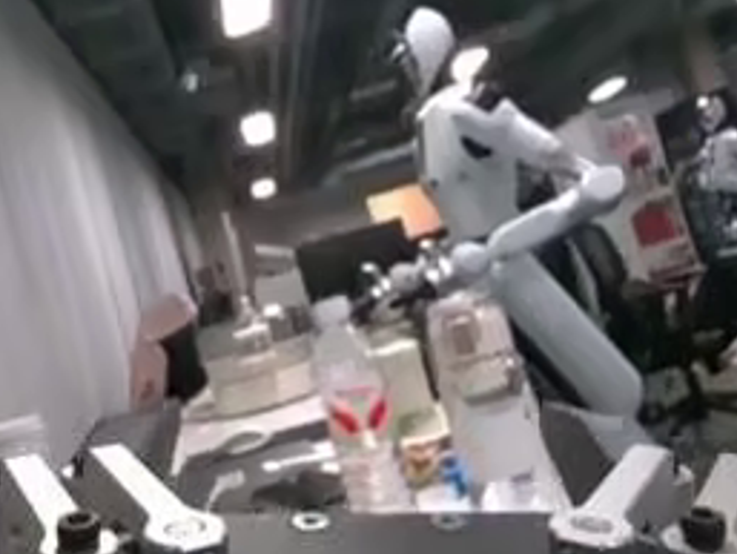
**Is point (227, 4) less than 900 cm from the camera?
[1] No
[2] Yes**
2

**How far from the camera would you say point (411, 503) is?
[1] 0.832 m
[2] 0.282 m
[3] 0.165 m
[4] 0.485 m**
1

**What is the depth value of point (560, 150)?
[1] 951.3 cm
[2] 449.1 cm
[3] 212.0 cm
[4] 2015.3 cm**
3

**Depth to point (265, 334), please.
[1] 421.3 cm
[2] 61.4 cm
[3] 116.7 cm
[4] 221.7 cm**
4

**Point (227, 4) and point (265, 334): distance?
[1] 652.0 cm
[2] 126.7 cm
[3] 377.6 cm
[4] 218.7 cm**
3

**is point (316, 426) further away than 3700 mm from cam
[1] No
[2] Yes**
1

